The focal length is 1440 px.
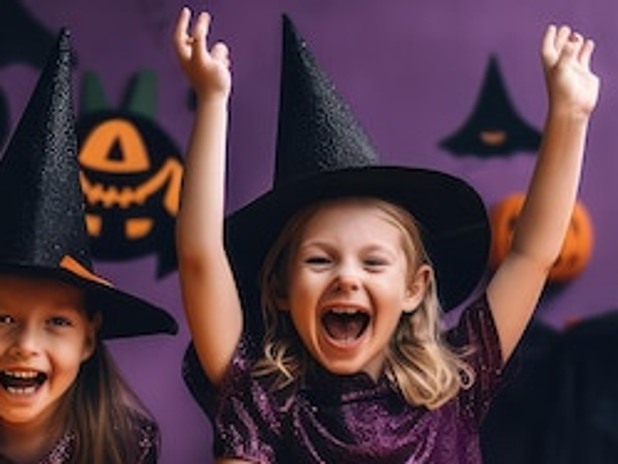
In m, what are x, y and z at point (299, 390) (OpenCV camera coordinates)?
(-0.02, 0.29, 2.61)

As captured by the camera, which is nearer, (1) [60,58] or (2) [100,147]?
(1) [60,58]

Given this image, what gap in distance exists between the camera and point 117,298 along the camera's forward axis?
2.69 meters

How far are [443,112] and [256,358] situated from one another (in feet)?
10.0

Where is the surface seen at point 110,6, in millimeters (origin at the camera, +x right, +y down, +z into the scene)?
(-762, -866, 5587)

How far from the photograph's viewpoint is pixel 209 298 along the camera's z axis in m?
2.57

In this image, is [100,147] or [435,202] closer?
[435,202]

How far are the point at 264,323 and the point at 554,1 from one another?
10.5 feet

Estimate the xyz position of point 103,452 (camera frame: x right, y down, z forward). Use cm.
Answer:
(-39, 42, 272)

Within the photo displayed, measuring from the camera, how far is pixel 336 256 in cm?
259

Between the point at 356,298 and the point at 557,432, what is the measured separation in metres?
2.13

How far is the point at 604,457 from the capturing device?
4471mm

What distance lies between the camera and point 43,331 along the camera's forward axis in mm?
2622

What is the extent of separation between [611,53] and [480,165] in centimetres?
65

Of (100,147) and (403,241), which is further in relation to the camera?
(100,147)

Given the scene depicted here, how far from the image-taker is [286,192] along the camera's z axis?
8.68 ft

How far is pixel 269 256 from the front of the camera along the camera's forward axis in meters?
2.71

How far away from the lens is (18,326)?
261 cm

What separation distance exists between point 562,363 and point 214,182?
7.67ft

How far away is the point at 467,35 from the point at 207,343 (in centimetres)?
320

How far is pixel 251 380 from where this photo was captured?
2.59 metres
